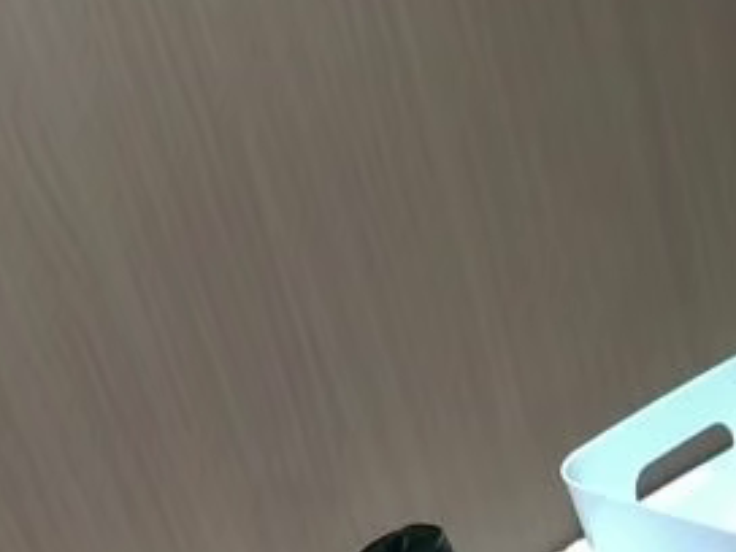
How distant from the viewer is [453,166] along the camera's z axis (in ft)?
2.095

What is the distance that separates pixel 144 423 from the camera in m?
0.545

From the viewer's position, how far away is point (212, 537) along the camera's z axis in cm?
56.8

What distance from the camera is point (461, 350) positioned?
64.8 centimetres

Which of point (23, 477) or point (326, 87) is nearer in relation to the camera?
point (23, 477)

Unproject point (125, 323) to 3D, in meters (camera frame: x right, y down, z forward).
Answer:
(-0.124, 0.024, 0.537)

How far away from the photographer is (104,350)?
53.2cm

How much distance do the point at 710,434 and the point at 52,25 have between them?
49.7cm

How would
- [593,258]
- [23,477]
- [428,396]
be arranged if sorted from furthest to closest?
[593,258]
[428,396]
[23,477]

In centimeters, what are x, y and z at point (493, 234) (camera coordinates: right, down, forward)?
(7.4, -2.4, 65.6)

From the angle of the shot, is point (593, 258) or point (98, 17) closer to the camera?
point (98, 17)

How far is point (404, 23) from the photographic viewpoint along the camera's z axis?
2.021 ft

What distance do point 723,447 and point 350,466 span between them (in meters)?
0.284

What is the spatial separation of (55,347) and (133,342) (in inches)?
1.62

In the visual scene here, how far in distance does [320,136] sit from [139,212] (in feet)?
0.369

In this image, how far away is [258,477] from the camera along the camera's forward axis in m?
0.580

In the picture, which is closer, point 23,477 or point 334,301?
point 23,477

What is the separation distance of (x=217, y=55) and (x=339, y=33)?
74mm

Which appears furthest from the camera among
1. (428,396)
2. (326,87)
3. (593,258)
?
(593,258)

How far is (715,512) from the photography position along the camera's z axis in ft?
2.025

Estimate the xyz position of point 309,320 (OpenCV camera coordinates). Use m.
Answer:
(-0.033, 0.025, 0.594)

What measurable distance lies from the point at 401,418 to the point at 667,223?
0.233 metres

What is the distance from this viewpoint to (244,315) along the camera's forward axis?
573 millimetres
